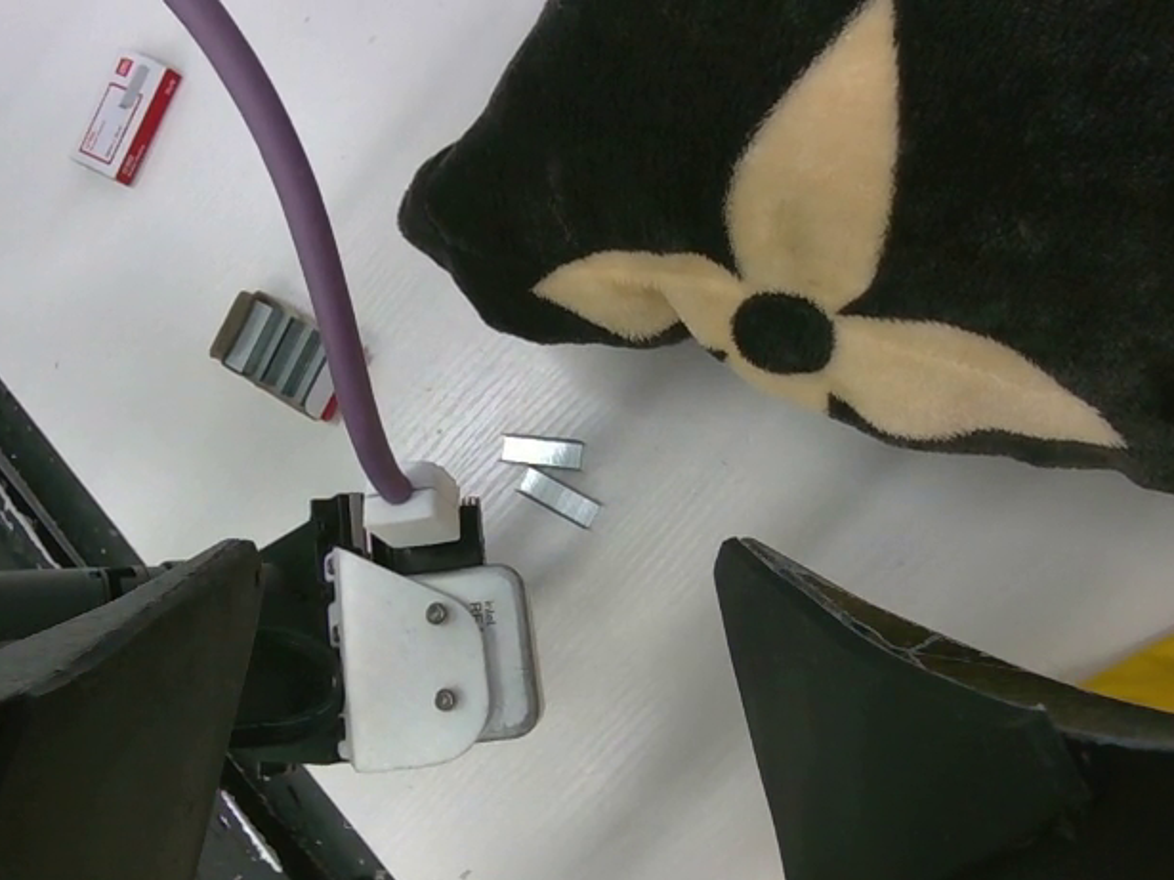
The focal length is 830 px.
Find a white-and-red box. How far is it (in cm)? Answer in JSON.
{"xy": [142, 81], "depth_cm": 45.0}
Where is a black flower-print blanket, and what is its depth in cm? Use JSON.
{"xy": [945, 201], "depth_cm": 18.2}
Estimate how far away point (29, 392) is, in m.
0.469
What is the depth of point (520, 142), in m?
0.239
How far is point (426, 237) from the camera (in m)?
0.312
